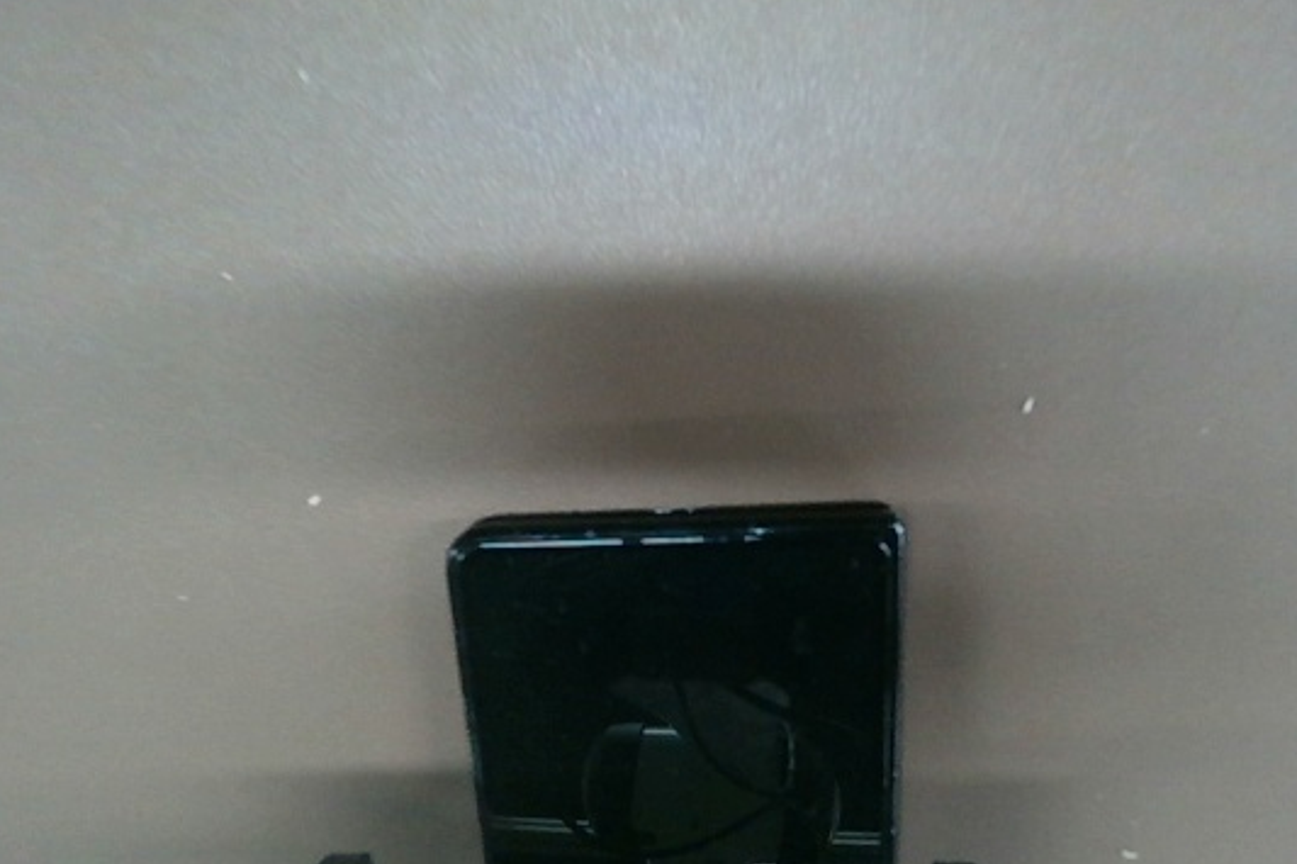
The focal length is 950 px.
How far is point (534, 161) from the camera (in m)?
0.134
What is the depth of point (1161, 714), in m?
0.162
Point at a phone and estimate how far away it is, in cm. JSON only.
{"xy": [682, 672], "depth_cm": 14.3}
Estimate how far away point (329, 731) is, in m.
0.163
